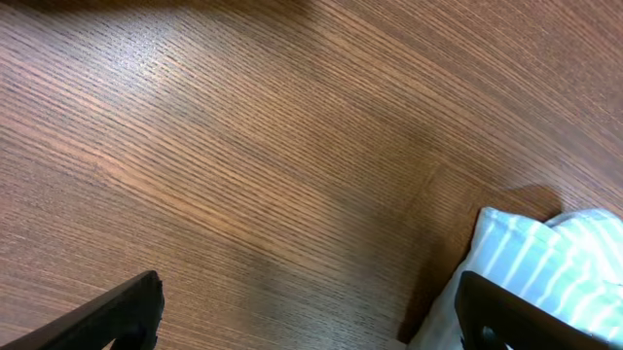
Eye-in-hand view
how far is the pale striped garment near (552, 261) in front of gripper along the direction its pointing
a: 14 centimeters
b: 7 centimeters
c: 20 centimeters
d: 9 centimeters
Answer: d
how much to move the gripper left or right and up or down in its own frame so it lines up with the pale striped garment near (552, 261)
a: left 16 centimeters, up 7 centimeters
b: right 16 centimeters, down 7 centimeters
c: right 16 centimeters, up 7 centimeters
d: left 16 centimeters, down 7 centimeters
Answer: b
